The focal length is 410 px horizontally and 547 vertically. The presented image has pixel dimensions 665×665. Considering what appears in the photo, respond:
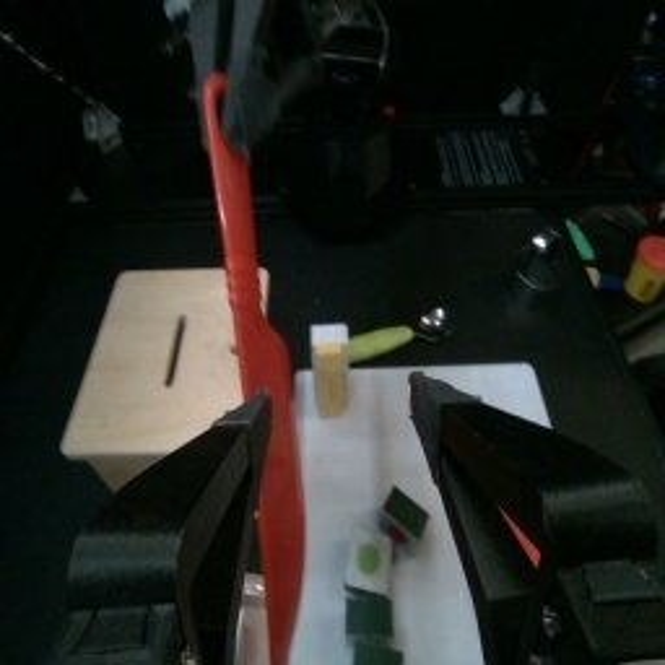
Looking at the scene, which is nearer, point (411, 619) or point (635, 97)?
point (411, 619)

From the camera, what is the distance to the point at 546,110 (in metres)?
0.708

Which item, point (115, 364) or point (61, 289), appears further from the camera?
point (61, 289)

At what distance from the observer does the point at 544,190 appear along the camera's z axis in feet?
1.981

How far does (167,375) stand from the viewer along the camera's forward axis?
0.344m

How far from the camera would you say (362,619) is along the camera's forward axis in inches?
12.25

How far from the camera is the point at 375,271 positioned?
1.787 ft

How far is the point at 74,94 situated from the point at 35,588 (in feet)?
1.775

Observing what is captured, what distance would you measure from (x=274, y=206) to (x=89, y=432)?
0.371m

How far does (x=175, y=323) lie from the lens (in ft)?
1.209

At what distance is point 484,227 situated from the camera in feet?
1.916

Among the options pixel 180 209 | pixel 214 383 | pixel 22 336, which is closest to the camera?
pixel 214 383

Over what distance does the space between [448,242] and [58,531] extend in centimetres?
51.9

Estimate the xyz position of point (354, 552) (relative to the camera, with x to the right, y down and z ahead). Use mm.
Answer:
(18, 139, 348)

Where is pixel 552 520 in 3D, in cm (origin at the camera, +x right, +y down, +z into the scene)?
(3.9, 2.5, 7.2)

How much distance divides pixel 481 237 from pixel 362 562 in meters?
0.385

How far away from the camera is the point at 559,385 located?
455 millimetres

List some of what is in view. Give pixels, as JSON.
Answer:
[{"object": "blade", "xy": [240, 261]}]
